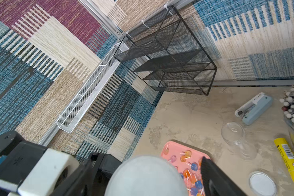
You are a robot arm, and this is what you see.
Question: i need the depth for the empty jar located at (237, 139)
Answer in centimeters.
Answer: 33.5 centimeters.

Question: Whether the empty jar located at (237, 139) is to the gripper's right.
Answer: Yes.

